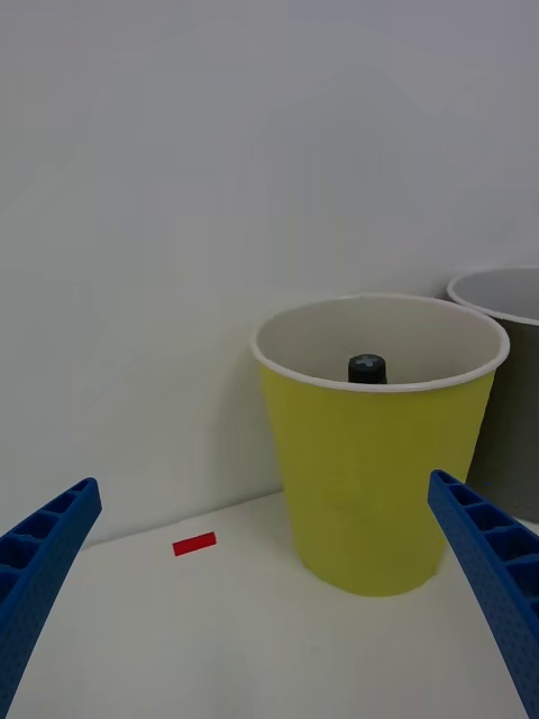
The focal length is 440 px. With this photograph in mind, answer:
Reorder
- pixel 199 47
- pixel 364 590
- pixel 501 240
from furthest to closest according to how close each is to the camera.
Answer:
pixel 501 240 > pixel 364 590 > pixel 199 47

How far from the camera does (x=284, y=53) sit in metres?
0.37

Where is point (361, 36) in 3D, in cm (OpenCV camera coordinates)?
(8.2, -28.8, 38.7)

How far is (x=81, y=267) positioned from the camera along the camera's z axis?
0.37m

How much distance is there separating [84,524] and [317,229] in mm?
361

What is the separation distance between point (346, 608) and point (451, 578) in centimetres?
10.7

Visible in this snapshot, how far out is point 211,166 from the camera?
37.8 cm

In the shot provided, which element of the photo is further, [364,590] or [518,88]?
[518,88]

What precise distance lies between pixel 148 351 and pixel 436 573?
34.8cm

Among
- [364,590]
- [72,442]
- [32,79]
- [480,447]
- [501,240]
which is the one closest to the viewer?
[32,79]

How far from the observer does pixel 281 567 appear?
1.444 ft

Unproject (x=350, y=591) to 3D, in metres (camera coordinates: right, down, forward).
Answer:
(0.077, 0.213, 0.407)

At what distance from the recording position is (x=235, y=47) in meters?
0.36

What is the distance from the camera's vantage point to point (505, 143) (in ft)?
1.52

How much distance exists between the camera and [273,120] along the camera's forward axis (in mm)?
383

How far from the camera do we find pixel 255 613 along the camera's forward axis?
39.7 centimetres

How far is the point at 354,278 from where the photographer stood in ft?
1.51

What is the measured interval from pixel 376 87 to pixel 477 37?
0.12 m

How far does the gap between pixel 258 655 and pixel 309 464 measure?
0.17m

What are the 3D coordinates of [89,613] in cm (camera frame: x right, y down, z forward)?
(-16.7, 23.5, 40.8)

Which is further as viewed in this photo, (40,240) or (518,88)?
(518,88)

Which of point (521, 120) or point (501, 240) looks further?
point (501, 240)

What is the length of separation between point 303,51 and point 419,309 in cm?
25.7
